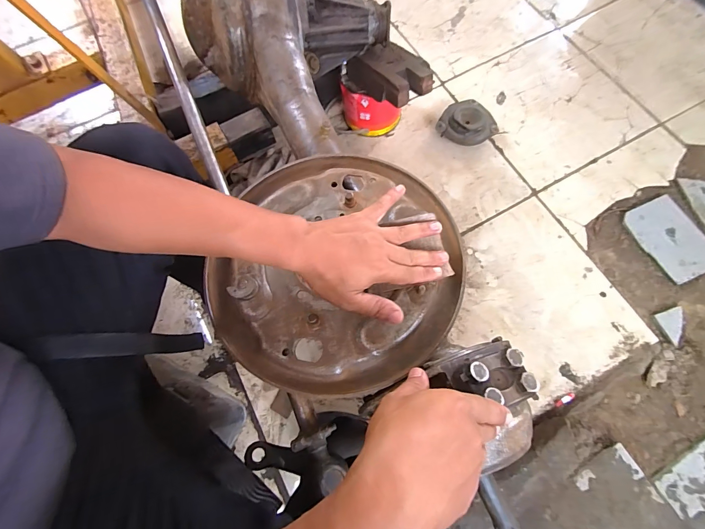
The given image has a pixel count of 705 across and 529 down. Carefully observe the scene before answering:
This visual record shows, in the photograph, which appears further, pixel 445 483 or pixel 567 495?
pixel 567 495

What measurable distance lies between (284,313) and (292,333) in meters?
0.026

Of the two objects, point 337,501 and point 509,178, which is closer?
point 337,501

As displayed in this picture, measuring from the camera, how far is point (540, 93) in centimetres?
92.2

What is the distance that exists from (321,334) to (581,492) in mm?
600

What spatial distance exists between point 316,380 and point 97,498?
218 mm

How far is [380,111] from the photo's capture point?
823mm

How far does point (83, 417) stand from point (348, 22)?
0.730 meters

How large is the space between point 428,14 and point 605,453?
1195 millimetres

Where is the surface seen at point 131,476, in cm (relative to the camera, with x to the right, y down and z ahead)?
(-21.1, 20.2, 32.8)

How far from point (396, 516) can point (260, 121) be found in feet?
2.415

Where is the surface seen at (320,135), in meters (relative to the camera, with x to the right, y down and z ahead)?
(-0.048, -0.190, 0.509)

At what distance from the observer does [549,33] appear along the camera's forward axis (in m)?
1.011

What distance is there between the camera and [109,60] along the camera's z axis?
787 mm

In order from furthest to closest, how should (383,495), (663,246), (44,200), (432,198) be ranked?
(663,246), (432,198), (44,200), (383,495)

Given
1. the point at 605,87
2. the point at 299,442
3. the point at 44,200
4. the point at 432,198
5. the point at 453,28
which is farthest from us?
the point at 453,28

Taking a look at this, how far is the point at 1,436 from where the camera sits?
0.255 meters

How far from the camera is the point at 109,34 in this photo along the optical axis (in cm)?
80.9

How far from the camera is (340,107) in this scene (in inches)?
36.59

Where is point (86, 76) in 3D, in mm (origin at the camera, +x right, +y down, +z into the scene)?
(-631, -446, 817)

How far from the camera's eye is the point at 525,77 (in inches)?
37.29

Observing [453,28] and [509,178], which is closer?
[509,178]

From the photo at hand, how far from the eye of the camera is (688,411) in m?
0.658
